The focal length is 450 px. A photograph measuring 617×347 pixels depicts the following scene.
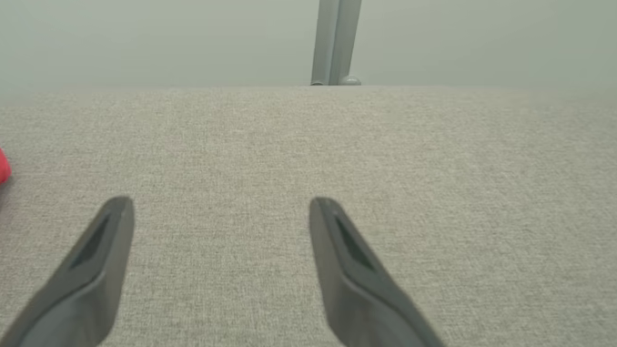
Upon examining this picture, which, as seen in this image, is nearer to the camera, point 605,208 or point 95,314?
point 95,314

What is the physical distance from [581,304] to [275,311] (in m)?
0.151

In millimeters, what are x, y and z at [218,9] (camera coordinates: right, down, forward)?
(-139, -260, 690)

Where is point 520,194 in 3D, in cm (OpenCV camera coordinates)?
(13.2, 1.4, 31.5)

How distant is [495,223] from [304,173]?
11.7 cm

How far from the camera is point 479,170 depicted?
332 mm

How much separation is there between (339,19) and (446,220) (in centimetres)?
54.0

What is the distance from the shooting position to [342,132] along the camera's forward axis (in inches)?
14.40

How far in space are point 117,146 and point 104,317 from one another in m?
0.272

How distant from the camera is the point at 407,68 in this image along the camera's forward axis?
32.59 inches

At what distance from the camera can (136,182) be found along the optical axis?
0.925 feet

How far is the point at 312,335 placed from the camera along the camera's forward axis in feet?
0.688

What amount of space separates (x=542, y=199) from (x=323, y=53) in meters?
0.522

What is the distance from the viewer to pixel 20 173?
279 millimetres

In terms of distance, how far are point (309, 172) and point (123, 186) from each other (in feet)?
0.418

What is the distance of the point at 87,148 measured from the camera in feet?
1.023

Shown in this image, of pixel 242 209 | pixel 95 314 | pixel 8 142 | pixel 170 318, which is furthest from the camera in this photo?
pixel 8 142

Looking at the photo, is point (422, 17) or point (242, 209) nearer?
point (242, 209)

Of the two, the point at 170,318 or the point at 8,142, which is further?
the point at 8,142

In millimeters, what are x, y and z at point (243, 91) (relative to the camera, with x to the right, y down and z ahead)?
(-64, -82, 440)

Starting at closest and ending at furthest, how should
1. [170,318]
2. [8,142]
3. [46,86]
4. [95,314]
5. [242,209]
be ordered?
[95,314] → [170,318] → [242,209] → [8,142] → [46,86]

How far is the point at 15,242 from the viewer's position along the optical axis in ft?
0.741

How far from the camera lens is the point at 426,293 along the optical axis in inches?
9.37
